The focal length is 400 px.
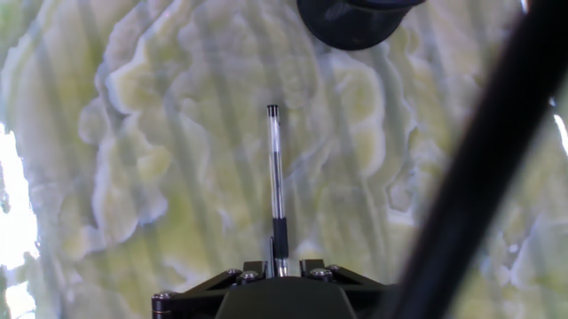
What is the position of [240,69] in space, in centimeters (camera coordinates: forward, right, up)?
(29.8, -3.5, 7.1)

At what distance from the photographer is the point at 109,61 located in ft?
0.969

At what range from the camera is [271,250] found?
0.303 meters

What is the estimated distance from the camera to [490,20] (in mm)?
301

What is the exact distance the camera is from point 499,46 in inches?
11.77

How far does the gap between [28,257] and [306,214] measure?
210 millimetres

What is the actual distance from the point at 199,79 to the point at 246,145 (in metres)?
0.060

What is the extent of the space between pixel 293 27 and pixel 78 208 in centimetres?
20.9

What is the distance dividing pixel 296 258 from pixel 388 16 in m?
0.183

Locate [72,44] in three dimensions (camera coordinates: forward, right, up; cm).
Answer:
(29.4, -15.7, 8.8)

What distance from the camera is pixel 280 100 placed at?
0.300m

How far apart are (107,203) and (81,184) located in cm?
2.4

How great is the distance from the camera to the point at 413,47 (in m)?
0.300

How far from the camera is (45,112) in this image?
29.5 cm

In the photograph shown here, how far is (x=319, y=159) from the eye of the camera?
0.302 m

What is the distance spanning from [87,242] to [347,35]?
24.3cm

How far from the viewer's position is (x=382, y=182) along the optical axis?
304 millimetres

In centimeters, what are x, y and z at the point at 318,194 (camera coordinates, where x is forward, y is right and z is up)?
(30.3, 2.3, -2.2)
